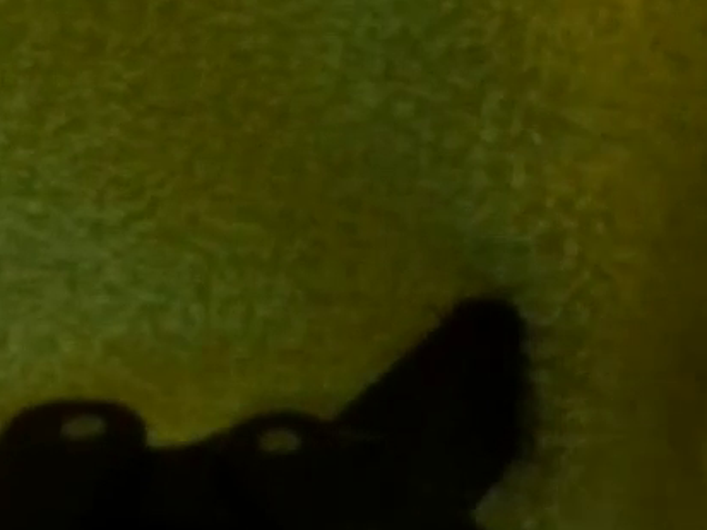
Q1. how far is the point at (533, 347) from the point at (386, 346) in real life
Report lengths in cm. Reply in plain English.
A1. Roughly 1.8 cm.

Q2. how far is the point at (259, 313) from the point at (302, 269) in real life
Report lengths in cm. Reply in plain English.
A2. Roughly 0.8 cm.

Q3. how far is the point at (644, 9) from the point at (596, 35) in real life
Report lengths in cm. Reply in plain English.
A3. Roughly 0.6 cm.

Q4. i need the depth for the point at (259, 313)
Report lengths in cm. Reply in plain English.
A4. Estimated at 15.5 cm.

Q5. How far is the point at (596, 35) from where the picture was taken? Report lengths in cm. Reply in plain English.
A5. Somewhere near 13.4 cm.

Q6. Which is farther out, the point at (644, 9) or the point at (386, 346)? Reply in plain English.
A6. The point at (386, 346) is more distant.

